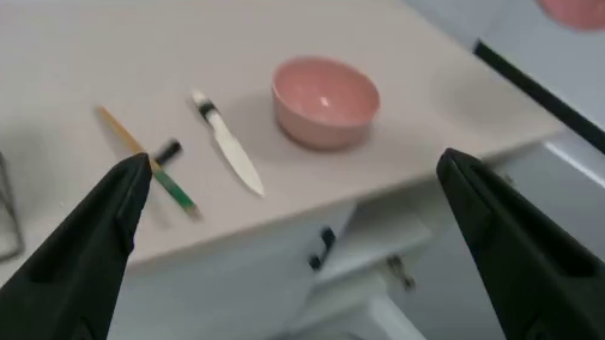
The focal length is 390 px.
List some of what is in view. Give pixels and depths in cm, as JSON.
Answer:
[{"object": "pink bowl", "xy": [325, 99], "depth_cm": 59.6}, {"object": "white knife", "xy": [227, 144], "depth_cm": 50.1}]

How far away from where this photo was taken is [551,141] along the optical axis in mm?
708

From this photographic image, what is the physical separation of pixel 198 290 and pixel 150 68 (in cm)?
34.0

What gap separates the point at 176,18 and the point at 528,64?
112.3 centimetres

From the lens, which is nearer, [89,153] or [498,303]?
[498,303]

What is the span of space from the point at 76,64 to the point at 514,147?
0.694m

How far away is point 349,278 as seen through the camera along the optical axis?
113.7 cm

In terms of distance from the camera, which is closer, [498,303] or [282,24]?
[498,303]

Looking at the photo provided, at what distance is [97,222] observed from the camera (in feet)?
0.311

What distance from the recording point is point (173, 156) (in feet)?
1.561

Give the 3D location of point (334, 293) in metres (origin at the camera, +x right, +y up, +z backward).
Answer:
(0.088, -0.352, -1.099)

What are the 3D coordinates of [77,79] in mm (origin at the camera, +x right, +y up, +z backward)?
(-321, 129, -533)

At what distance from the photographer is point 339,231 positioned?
58.1 cm

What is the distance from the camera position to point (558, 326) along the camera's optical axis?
0.082 m

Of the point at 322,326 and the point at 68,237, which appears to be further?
the point at 322,326

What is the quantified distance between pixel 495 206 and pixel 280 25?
724mm

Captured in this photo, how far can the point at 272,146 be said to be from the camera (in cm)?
52.9

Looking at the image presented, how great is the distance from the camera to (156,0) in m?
0.731
